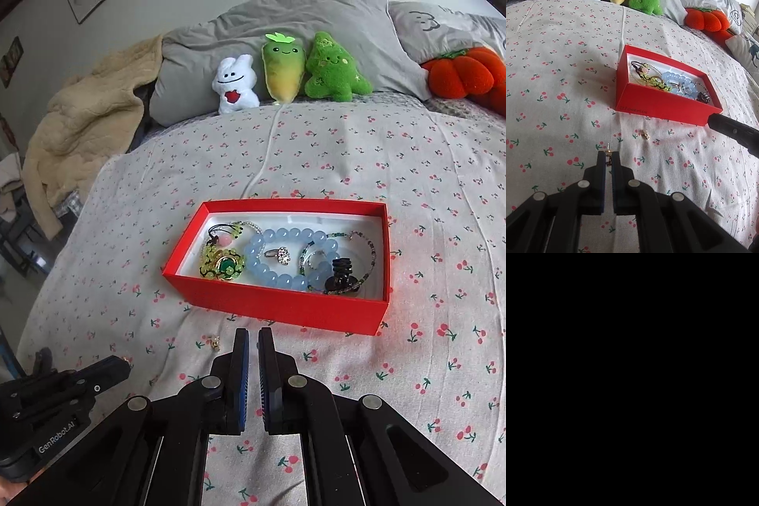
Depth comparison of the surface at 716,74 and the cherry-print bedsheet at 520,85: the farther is the surface at 716,74.
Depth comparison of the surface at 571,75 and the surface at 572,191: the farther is the surface at 571,75.
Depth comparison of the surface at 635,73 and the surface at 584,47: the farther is the surface at 584,47.
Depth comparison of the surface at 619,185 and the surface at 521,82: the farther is the surface at 521,82.
